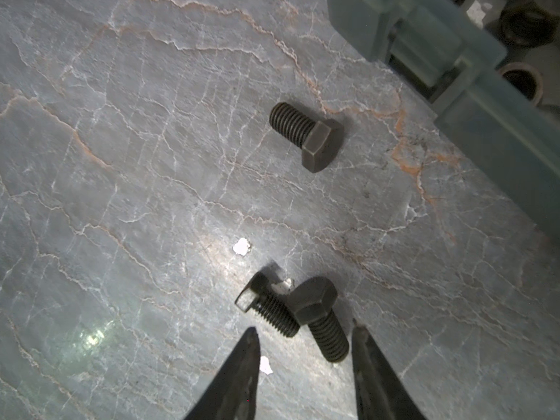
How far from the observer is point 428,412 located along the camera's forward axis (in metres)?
0.113

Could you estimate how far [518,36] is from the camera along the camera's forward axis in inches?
3.74

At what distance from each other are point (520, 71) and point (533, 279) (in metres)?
0.084

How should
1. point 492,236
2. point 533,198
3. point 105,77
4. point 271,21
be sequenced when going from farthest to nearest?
point 105,77 > point 271,21 > point 492,236 > point 533,198

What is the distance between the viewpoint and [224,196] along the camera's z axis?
0.135 m

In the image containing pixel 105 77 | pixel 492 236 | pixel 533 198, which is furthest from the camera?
pixel 105 77

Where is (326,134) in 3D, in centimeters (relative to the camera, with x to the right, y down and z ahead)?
(2.0, -2.9, 9.9)

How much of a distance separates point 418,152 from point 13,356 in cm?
26.6

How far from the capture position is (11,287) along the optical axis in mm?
172

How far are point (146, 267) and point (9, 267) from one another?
97 millimetres

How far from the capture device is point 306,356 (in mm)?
127

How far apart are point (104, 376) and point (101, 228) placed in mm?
81

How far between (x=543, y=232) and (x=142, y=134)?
0.676 ft

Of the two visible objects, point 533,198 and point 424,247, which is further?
point 424,247

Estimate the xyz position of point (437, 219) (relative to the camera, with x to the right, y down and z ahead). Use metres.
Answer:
(0.075, 0.004, 0.110)

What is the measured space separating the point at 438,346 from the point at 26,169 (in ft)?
0.831

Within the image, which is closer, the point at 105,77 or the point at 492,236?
the point at 492,236

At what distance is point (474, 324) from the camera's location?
10.7 centimetres

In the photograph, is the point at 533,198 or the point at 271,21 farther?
the point at 271,21

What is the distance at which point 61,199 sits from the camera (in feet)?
0.528

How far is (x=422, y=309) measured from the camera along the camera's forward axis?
11.2 cm

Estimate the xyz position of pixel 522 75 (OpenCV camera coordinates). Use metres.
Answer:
(0.101, -0.052, 0.092)

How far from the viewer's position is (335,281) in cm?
12.2
